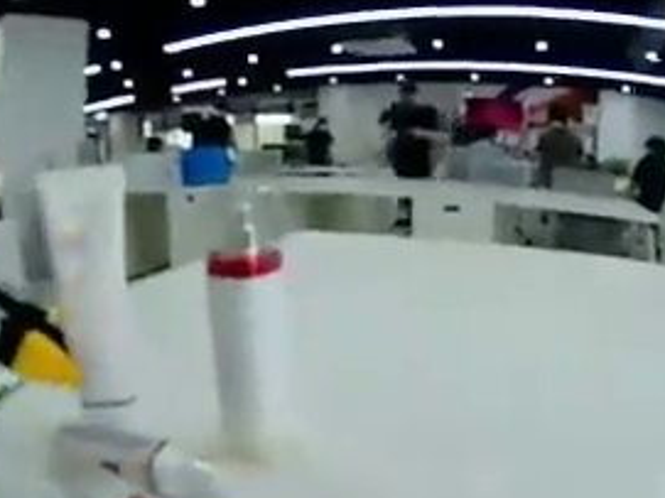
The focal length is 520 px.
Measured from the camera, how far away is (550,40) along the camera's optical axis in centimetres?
522.6

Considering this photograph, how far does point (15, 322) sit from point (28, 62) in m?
4.883

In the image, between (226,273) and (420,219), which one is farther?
(420,219)

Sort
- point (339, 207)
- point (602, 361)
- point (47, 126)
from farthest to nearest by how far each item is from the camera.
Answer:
point (47, 126) > point (339, 207) > point (602, 361)

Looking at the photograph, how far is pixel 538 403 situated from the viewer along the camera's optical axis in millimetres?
373

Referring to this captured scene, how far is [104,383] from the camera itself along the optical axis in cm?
31.7

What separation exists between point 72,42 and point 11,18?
749 mm

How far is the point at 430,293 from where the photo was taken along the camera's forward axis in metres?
0.701

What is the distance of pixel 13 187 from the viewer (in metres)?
3.922

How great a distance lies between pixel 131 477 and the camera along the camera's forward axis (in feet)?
0.837

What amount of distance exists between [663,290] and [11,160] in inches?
186.64

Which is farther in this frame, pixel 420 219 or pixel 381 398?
pixel 420 219

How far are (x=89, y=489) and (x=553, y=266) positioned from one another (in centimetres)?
83.7

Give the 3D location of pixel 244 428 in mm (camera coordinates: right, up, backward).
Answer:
(-56, -110, -304)

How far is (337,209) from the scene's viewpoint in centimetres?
349.2

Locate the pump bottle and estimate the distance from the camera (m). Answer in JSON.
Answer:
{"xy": [241, 347], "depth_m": 0.293}

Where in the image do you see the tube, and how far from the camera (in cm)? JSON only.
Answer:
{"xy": [89, 298], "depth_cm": 30.7}

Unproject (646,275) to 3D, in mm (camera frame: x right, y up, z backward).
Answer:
(570, -31, -815)

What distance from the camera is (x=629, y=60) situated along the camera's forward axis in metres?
4.903
